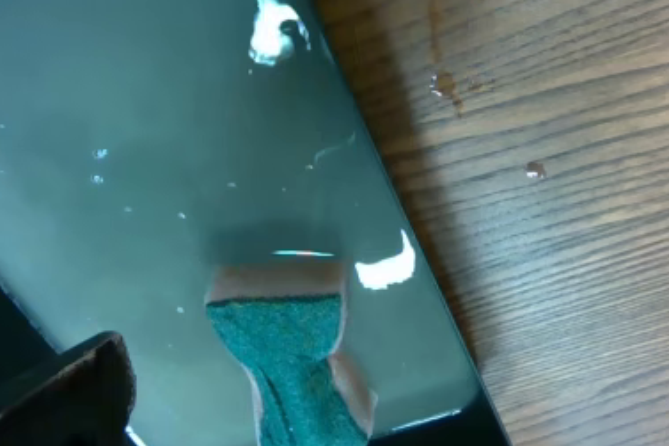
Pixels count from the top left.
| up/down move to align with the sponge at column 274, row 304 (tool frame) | down: 3 inches |
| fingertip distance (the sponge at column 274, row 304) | 5 inches |
